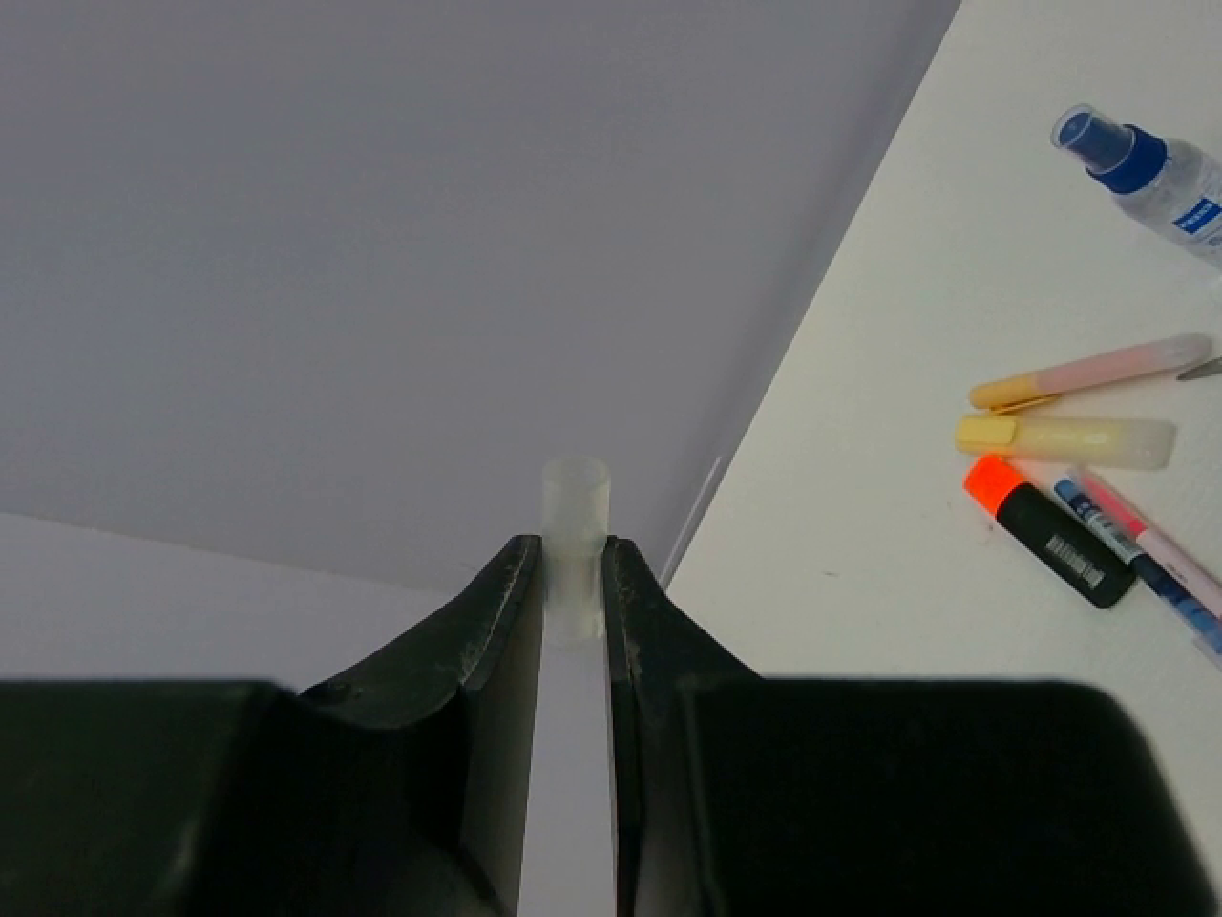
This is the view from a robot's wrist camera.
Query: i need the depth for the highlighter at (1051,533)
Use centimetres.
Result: 37.4
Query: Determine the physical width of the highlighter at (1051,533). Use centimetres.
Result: 2.5
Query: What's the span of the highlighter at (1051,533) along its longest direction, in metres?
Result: 0.103
